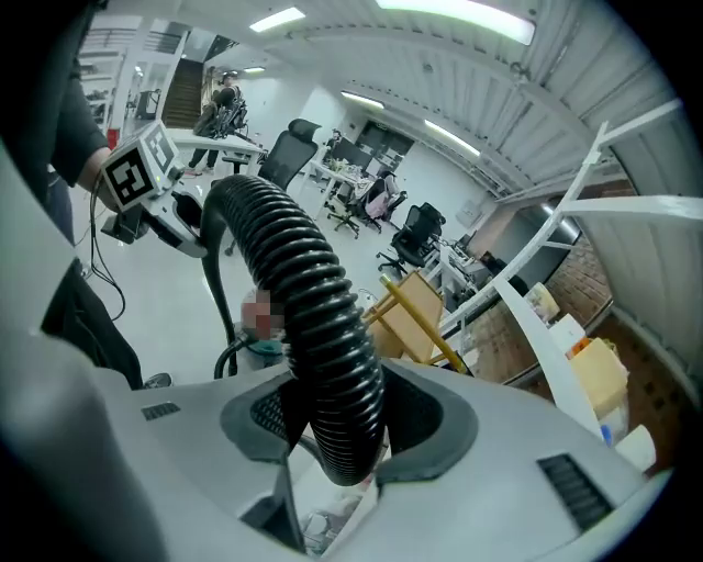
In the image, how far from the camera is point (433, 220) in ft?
8.000

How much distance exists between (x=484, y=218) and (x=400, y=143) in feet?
11.247

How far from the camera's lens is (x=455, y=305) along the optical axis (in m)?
1.272

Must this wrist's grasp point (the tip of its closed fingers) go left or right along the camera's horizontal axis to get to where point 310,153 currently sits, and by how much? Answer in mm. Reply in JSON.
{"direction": "left", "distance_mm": 289}

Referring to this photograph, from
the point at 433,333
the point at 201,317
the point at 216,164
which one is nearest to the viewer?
the point at 433,333

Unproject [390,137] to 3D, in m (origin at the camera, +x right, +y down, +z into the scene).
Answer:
(1.357, -4.511, 4.307)

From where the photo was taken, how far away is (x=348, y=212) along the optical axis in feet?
9.372

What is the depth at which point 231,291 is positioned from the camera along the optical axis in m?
1.035

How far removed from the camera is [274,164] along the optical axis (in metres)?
1.231

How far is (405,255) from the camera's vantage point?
2169mm

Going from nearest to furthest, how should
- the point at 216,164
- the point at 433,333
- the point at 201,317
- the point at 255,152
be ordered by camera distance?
the point at 433,333 → the point at 201,317 → the point at 255,152 → the point at 216,164

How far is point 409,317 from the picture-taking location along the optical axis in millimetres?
652

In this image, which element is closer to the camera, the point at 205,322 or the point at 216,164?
the point at 205,322

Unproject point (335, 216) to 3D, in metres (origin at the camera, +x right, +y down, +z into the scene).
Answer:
(-0.227, -1.129, 2.928)

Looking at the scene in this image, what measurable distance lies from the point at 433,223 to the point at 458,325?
1848 millimetres

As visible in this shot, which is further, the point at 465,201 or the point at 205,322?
the point at 465,201

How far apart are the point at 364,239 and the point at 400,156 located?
366.9 cm

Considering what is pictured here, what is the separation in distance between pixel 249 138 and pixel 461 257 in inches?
231.28

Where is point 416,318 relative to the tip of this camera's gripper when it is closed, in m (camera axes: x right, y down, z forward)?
(0.211, 0.067, 0.360)

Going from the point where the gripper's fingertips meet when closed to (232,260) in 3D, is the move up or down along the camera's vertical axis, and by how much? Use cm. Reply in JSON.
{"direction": "up", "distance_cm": 20.1}

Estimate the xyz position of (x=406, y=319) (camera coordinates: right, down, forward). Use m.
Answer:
(0.235, 0.166, 0.634)

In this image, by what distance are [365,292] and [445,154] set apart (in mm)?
4557

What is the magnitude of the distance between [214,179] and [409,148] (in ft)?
16.937

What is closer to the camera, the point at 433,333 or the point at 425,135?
the point at 433,333

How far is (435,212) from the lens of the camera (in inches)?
93.84

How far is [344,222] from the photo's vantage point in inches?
109.52

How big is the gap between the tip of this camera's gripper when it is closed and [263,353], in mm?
877
